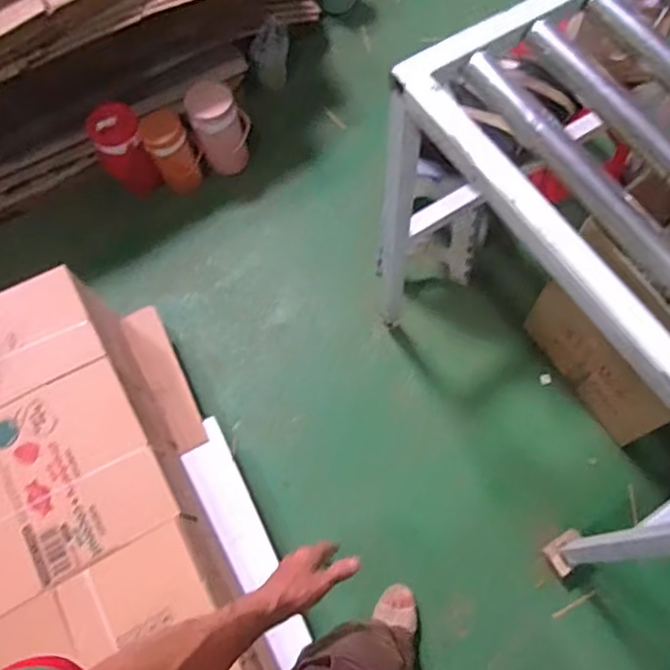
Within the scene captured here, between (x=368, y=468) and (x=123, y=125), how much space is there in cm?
114.1

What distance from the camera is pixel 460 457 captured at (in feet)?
4.960

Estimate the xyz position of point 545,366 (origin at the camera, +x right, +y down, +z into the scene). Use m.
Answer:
(0.573, 0.087, 1.540)

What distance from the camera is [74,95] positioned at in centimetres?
164.5

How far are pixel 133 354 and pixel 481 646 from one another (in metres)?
1.084

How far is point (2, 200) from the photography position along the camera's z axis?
5.764ft

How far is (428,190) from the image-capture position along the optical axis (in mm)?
1352

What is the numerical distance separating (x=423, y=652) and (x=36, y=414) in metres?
1.012

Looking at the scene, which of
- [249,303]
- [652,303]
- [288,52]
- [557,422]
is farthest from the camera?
[288,52]

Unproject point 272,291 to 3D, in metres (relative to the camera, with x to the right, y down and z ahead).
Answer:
(-0.172, -0.119, 1.673)

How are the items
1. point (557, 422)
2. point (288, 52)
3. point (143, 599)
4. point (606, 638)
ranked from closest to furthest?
point (143, 599) < point (606, 638) < point (557, 422) < point (288, 52)

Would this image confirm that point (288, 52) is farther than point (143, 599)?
Yes

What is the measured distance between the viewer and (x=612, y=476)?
1.403m

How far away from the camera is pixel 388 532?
4.773 feet

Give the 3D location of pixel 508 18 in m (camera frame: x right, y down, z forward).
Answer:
(0.264, -0.475, 0.893)

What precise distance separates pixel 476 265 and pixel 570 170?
0.842 m

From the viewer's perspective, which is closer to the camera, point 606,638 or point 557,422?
point 606,638

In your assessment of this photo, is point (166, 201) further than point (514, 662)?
Yes

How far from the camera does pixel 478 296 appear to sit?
160.8 cm

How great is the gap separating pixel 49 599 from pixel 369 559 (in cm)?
71.0

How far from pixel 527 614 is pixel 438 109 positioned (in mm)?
1146

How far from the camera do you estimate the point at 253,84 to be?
6.150 feet

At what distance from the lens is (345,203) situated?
1635mm
